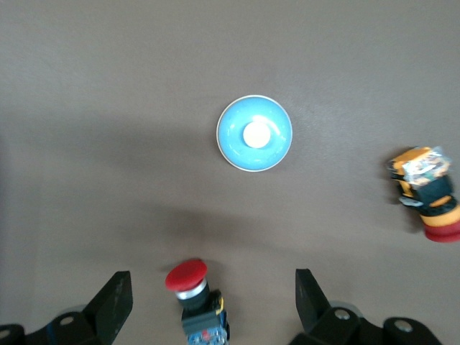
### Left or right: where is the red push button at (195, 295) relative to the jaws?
Left.

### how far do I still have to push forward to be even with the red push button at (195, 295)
About 65 millimetres.

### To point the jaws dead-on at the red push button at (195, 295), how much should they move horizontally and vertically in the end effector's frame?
20 millimetres left / 52 millimetres down.

